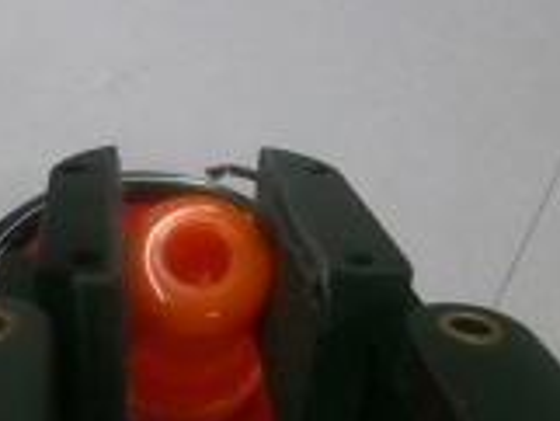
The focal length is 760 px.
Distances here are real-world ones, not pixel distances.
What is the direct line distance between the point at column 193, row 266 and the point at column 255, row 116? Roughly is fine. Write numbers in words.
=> Sixty-seven millimetres
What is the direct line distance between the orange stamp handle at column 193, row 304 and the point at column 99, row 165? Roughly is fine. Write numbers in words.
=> Twenty-three millimetres
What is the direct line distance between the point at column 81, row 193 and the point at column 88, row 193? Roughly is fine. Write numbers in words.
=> One millimetre
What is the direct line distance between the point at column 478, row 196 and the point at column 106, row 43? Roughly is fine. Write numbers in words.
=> Eighty-five millimetres
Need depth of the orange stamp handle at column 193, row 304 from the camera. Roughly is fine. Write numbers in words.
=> Ninety-six millimetres
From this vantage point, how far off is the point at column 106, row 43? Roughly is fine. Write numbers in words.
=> One hundred sixty-six millimetres
